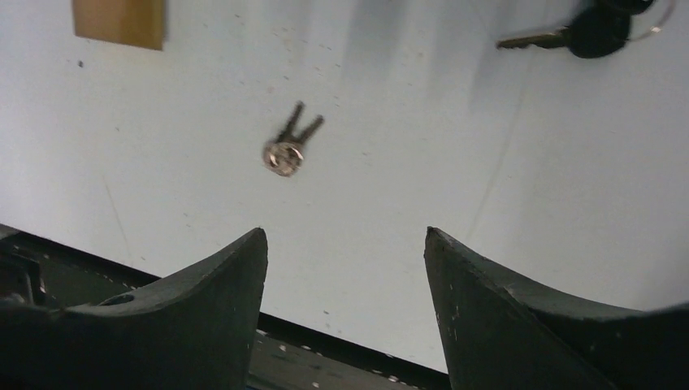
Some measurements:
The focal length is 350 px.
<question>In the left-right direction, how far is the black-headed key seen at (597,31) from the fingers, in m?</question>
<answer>Right by 0.112m</answer>
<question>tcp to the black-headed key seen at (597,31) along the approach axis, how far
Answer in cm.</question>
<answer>7.3cm</answer>
